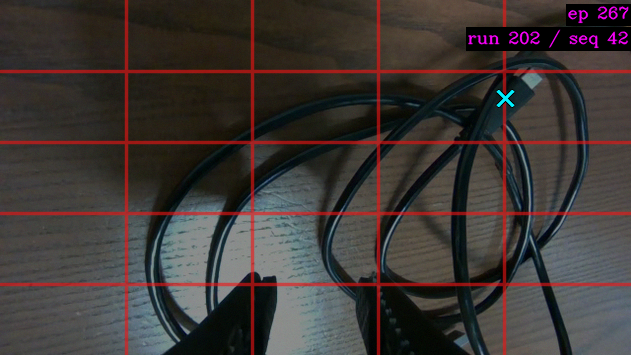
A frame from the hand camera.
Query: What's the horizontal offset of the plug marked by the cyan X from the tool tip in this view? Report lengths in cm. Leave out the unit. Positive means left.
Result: -7.7
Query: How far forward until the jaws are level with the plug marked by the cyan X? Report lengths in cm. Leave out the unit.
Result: 5.9
